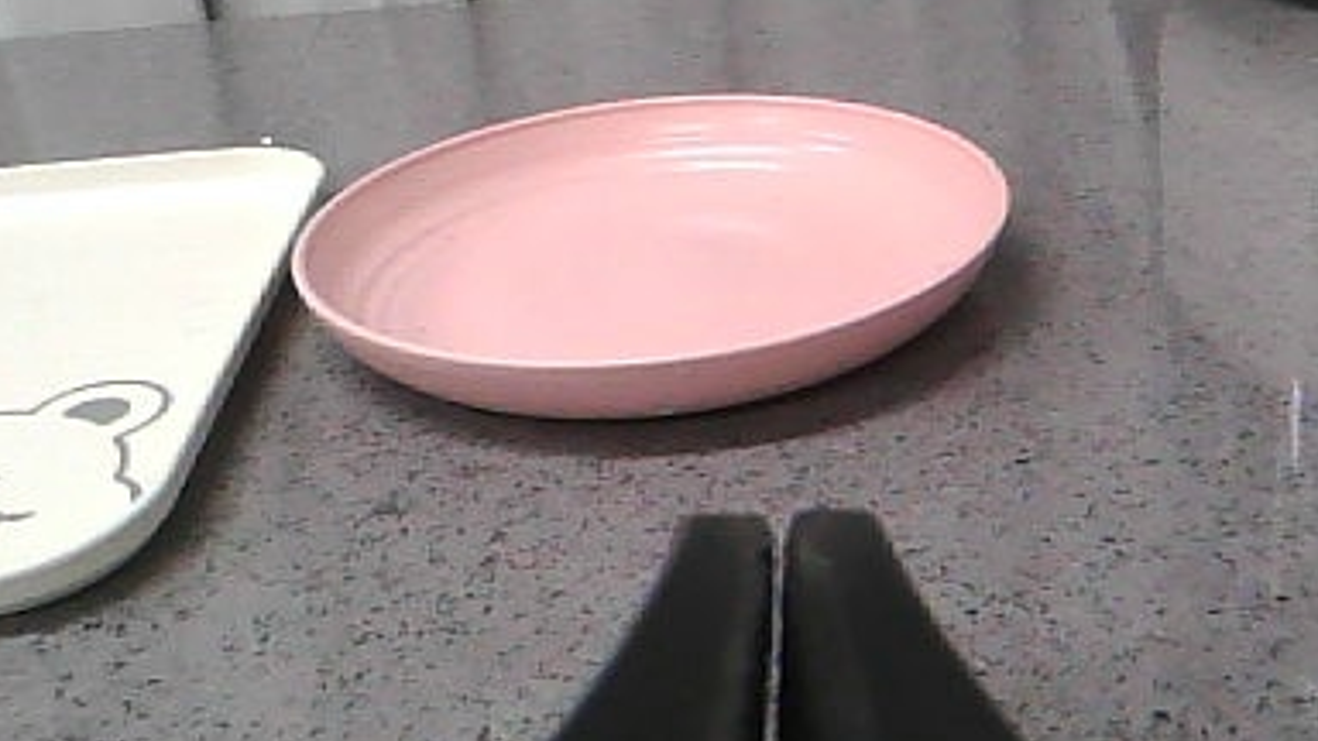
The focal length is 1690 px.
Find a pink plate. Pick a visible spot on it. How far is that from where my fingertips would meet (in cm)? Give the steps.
Where the fingertips would meet: pixel (785, 642), depth ≈ 12.0 cm
Pink plate: pixel (671, 252), depth ≈ 50.3 cm
Ahead = object depth − fingertip depth = 50.3 − 12.0 = 38.3 cm
Right of the fingertips ≈ -3.4 cm
Down from the fingertips ≈ -2.0 cm
Straight-line distance = √(ahead² + right² + down²) = √(38.3² + (-3.4)² + (-2.0)²) = 38.5 cm
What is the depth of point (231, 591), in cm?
36.1
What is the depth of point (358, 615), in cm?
35.1
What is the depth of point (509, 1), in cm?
85.4
